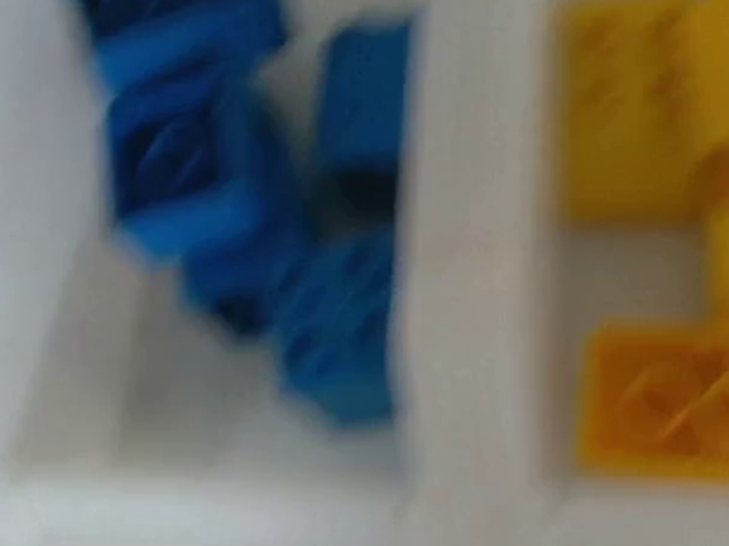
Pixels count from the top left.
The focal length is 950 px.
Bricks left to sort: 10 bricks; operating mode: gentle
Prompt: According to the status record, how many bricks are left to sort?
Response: 10 bricks

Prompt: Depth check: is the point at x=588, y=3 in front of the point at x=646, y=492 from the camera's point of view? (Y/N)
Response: N.

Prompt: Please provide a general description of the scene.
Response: The photograph is a blurry close-up of a white container or tray divided into compartments. Blue toy building bricks lie in the left compartment, while yellow and orange-yellow ones lie in the right. A pale divider separates the two groups.

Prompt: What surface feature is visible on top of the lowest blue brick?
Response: Rows of raised round studs.

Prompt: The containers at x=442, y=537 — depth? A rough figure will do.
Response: Somewhere near 7 inches.

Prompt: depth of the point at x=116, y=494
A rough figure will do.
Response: It's roughly 8 inches from the lens.

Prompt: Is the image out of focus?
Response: Yes, the image is noticeably blurred.

